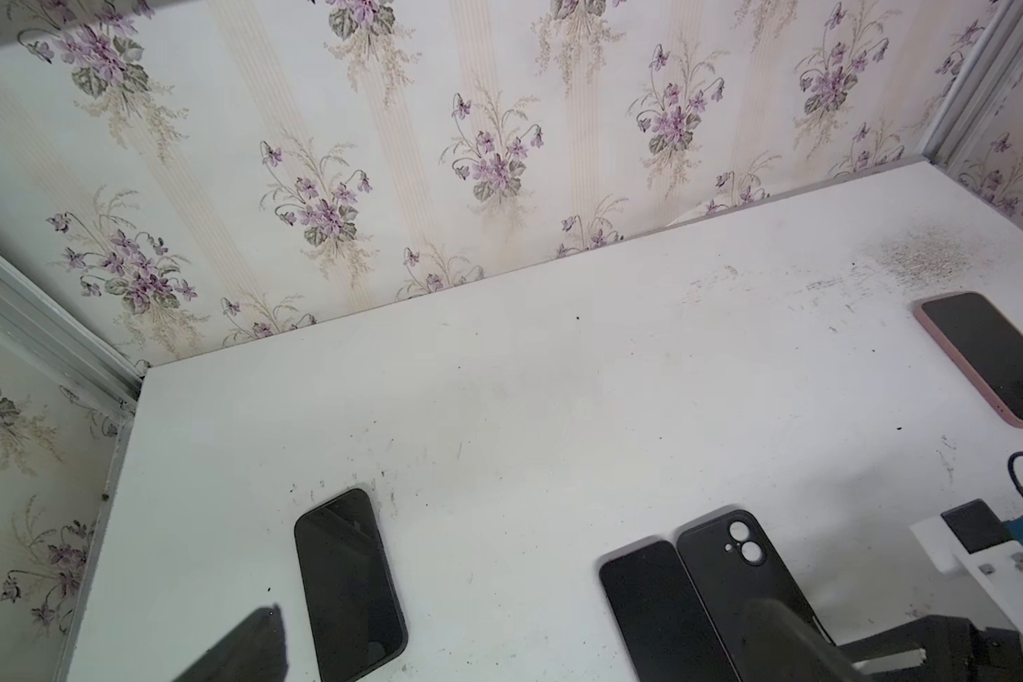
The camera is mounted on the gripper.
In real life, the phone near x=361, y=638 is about 148 millimeters long.
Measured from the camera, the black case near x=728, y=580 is 393 millimeters away.
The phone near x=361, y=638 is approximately 76 millimeters in width.
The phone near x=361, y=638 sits 395 millimeters from the camera.
